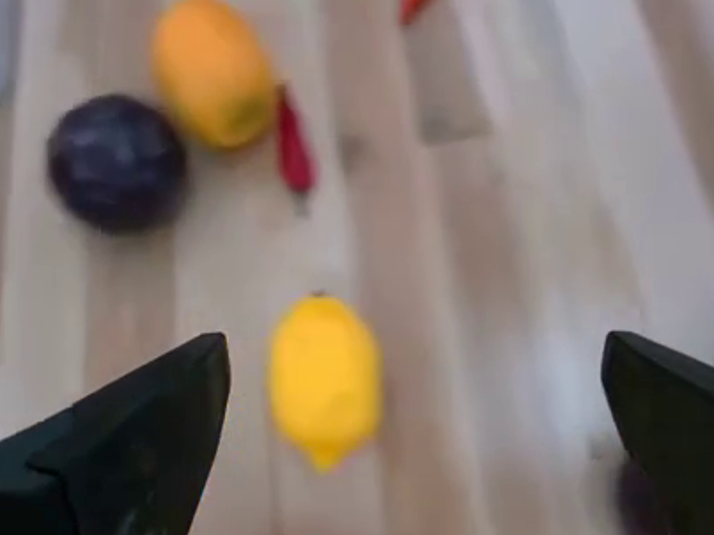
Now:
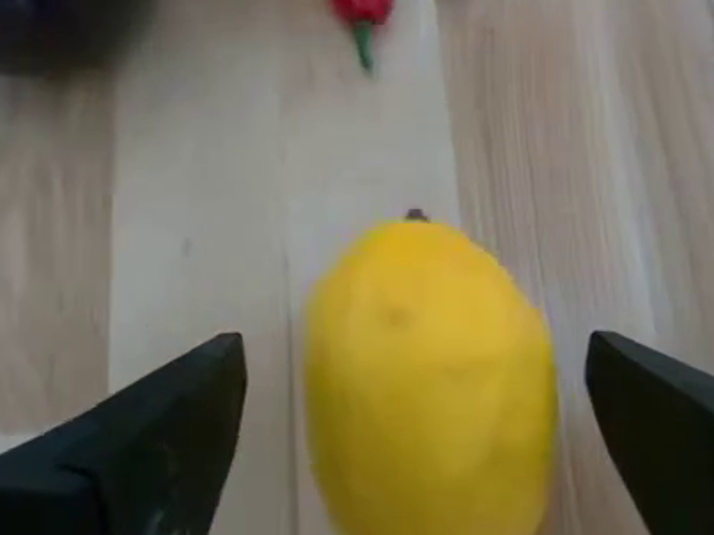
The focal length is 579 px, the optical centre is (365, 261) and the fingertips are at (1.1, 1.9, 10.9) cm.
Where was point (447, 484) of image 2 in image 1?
[317, 410]
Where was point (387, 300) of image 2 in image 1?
[296, 340]
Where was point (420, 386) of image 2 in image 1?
[310, 376]
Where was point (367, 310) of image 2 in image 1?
[291, 340]
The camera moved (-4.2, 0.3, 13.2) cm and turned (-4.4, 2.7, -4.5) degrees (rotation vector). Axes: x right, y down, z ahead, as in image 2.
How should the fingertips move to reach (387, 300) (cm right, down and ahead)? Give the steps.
In image 1: (296, 340)
Lens distortion: small
With the camera's turn undone = (296, 340) rotated by (4.4, -2.7, 4.5) degrees = (264, 289)
Disparity in x = 264 − 387 = -123 px
Pixels from centre = 264 − 365 = -101 px
Depth = (focal length × move right − pixels from centre × move ahead) ÷ disparity = (579 × (-4.2) − (-101) × 13.2) ÷ (-123) = (-2431.8 − (-1333.2)) ÷ (-123) = -1098.6 ÷ (-123) = 8.9 cm
Right of the camera = (x − centre x) × depth ÷ focal length = (387 − 365) × 8.9 ÷ 579 = 0.3 cm
Down from the camera = (y − centre y) × depth ÷ focal length = (300 − 261) × 8.9 ÷ 579 = 0.6 cm
From the fingertips = (right, down, depth) − fingertips = (0.3, 0.6, 8.9) − (1.1, 1.9, 10.9) = (-0.8, -1.3, -2.0) cm
Would the fingertips close on that exact spot? no
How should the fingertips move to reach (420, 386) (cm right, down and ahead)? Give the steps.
In image 1: (310, 376)
Lens distortion: small
With the camera's turn undone = (310, 376) rotated by (4.4, -2.7, 4.5) degrees = (276, 325)
Disparity in x = 276 − 420 = -144 px
Pixels from centre = 276 − 365 = -89 px
Depth = (focal length × move right − pixels from centre × move ahead) ÷ disparity = (579 × (-4.2) − (-89) × 13.2) ÷ (-144) = (-2431.8 − (-1174.8)) ÷ (-144) = -1257 ÷ (-144) = 8.7 cm
Right of the camera = (x − centre x) × depth ÷ focal length = (420 − 365) × 8.7 ÷ 579 = 0.8 cm
Down from the camera = (y − centre y) × depth ÷ focal length = (386 − 261) × 8.7 ÷ 579 = 1.9 cm
From the fingertips = (right, down, depth) − fingertips = (0.8, 1.9, 8.7) − (1.1, 1.9, 10.9) = (-0.3, 0.0, -2.2) cm
Would the fingertips close on that exact spot? yes
